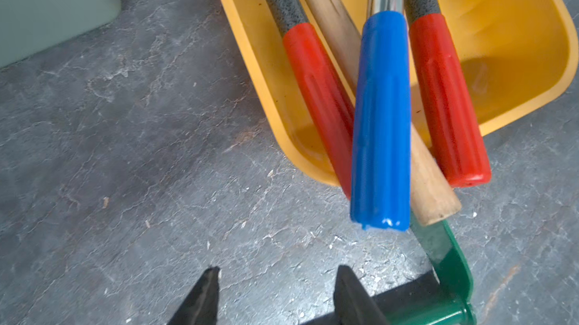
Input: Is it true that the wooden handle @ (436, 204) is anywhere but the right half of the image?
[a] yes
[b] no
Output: b
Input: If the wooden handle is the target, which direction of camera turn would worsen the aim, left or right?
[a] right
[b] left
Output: b
